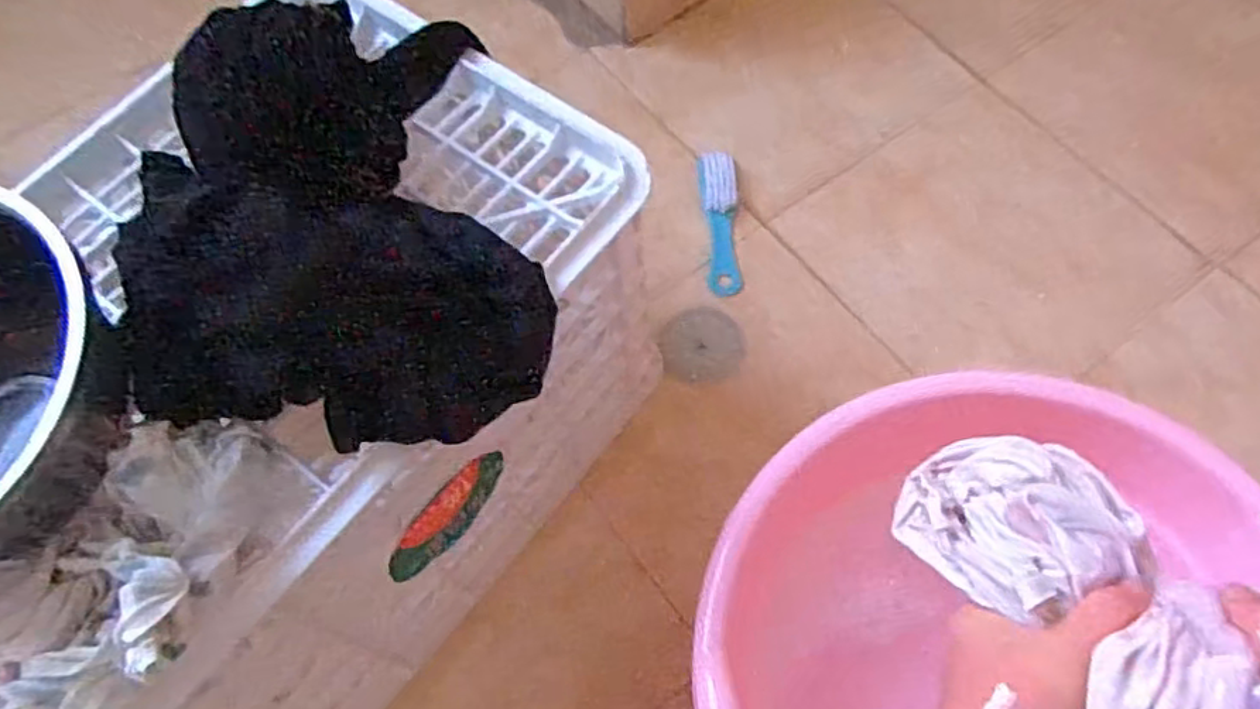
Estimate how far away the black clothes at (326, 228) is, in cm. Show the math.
Opposite edges: (341, 0), (341, 454)
Physical size ≈ 26.1 cm
Size in the image = 454 − 0 = 454 px
Focal length ≈ 800 px
Distance = focal length × physical size / size in the image = 800 × 26.1 / 454 = 46.0 cm
